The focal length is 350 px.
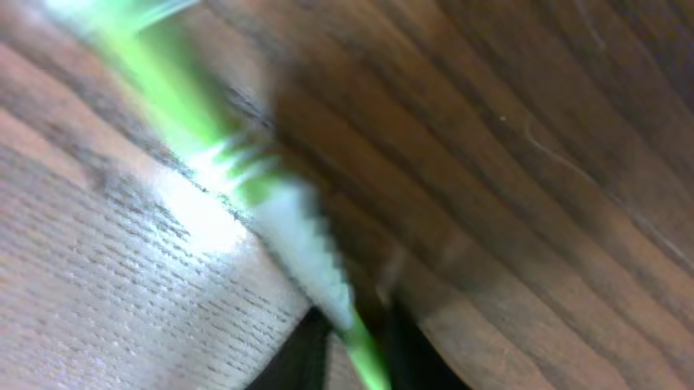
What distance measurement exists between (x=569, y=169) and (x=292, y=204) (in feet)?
0.215

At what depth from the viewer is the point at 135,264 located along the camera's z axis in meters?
0.091

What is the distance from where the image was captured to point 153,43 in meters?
0.069

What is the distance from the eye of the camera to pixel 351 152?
79 mm

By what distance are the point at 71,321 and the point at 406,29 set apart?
0.116 meters

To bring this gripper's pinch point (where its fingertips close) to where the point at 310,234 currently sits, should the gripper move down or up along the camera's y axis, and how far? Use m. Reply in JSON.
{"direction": "up", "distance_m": 0.024}

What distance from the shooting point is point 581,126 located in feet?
0.255

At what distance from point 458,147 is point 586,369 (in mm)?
87

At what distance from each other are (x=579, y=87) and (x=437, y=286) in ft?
0.189

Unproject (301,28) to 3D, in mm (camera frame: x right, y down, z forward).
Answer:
(-9, -33, 69)

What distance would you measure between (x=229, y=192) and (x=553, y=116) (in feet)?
0.246

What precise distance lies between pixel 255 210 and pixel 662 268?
108mm

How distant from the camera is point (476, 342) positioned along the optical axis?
0.103 metres

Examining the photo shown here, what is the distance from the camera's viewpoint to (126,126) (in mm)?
76

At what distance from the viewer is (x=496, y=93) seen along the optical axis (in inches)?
2.93

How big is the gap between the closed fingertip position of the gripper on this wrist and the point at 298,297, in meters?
0.014

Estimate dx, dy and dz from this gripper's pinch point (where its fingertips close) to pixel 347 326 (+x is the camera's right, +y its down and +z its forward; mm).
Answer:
(0, 3, 4)

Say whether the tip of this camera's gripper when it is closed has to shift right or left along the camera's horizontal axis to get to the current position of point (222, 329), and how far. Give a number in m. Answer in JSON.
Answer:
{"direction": "left", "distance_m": 0.035}

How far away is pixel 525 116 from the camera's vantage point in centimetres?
7.7

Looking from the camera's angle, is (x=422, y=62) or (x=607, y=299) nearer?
(x=422, y=62)

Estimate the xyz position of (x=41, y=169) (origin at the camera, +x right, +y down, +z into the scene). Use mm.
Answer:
(-71, -6, 80)

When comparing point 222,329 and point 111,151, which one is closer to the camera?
point 111,151

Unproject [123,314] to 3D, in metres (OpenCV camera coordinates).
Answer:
(-0.063, 0.033, 0.097)

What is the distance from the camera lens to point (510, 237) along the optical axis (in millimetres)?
89
